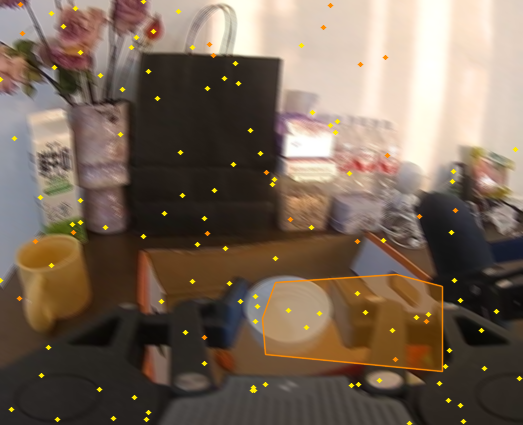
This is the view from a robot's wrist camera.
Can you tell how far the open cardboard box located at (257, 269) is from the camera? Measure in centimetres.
Around 45.3 cm
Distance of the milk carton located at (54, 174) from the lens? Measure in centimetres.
Around 46.9 cm
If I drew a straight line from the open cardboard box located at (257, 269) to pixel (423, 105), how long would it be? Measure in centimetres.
Around 61.4 cm
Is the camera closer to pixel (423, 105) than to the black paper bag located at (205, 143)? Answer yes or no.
No
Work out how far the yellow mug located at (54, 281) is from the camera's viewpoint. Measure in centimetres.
Around 33.1 cm
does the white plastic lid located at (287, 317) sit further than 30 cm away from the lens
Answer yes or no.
No
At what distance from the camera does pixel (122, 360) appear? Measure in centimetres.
Around 6.6 cm
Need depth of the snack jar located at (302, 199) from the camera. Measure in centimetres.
Around 62.8 cm
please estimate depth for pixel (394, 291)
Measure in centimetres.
Around 41.8 cm
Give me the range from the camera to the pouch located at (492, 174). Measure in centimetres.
Around 82.5 cm
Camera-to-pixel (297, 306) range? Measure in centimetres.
Around 14.6 cm
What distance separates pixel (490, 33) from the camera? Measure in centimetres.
Around 69.0 cm
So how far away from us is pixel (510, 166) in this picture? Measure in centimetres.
Around 83.5 cm
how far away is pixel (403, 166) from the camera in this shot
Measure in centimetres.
Around 74.5 cm
